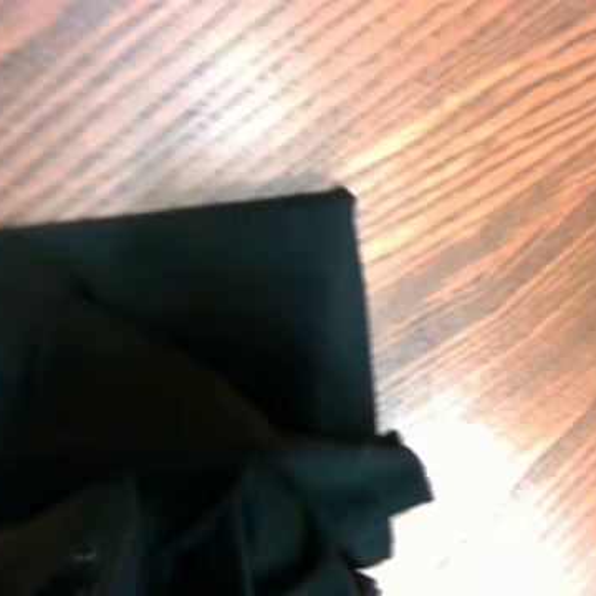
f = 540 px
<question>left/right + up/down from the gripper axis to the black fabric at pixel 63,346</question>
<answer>11.0 cm to the left, then 2.6 cm down</answer>
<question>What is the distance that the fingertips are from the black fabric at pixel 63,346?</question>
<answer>14.5 cm</answer>
